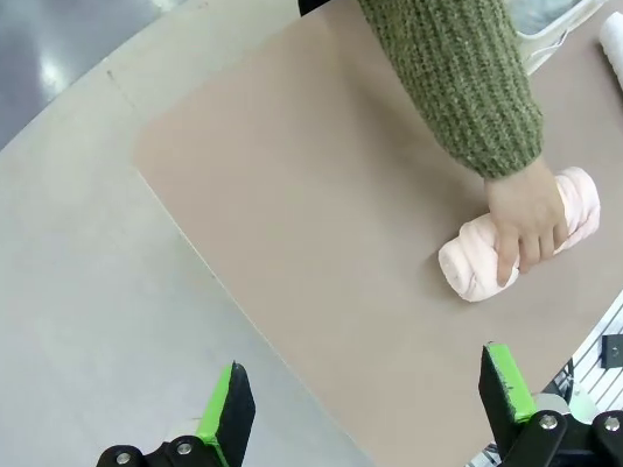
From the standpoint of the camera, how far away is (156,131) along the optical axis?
1.726 ft

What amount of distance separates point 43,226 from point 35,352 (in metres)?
0.484

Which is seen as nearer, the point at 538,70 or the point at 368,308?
the point at 368,308

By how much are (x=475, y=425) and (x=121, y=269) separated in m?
1.275

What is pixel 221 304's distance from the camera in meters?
1.353

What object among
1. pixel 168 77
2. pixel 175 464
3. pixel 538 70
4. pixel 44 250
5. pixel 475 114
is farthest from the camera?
pixel 168 77

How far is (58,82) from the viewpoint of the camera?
1.565 m

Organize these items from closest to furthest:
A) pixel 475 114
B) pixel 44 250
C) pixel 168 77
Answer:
pixel 475 114
pixel 44 250
pixel 168 77

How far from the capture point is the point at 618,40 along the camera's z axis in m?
0.491

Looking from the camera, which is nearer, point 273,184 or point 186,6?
point 273,184

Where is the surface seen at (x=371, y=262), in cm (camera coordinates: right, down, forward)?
(7.0, 3.4, 48.6)

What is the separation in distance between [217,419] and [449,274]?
0.369 meters

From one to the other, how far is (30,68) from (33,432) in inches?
63.61

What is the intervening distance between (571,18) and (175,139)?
539mm

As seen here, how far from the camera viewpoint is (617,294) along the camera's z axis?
470 millimetres

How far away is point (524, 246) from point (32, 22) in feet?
7.840

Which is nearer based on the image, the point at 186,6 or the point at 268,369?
the point at 268,369

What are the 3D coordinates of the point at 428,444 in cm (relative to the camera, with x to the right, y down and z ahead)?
(13.7, 24.7, 43.9)

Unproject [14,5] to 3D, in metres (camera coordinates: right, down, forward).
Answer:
(-1.694, -1.313, 1.716)

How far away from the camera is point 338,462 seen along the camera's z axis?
48.88 inches

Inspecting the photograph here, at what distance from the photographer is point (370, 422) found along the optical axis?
0.447 meters

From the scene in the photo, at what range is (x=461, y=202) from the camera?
1.639 feet

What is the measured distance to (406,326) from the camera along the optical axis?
47.0cm
